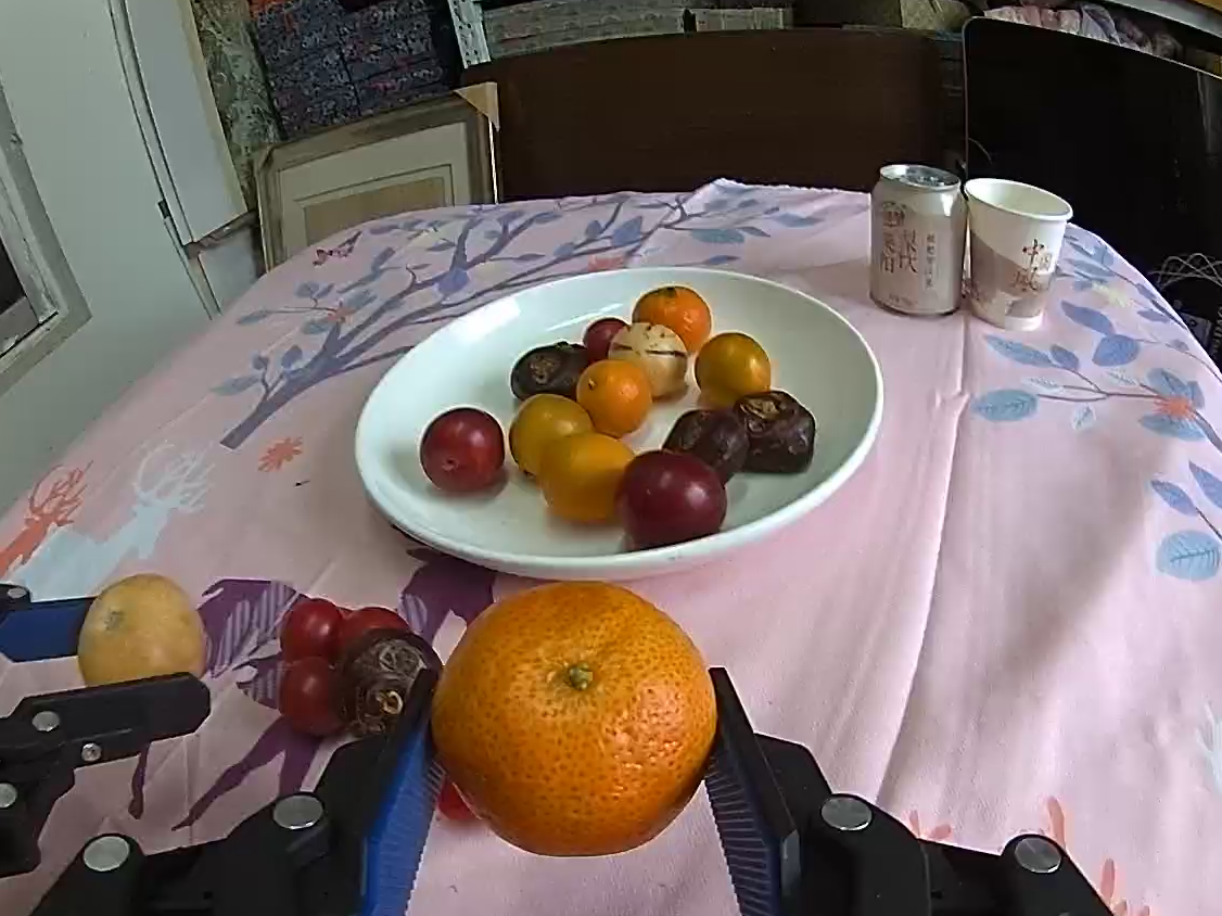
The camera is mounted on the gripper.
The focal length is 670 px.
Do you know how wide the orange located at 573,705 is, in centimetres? 4.5 centimetres wide.
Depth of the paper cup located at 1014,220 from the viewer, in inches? Estimated at 11.7 inches.
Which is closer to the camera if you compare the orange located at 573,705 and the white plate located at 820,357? The orange is closer to the camera.
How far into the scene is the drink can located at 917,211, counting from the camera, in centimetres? Around 33.4 centimetres.
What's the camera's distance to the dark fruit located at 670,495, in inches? 9.3 inches.
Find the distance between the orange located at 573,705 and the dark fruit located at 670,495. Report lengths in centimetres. I get 14.8 centimetres.
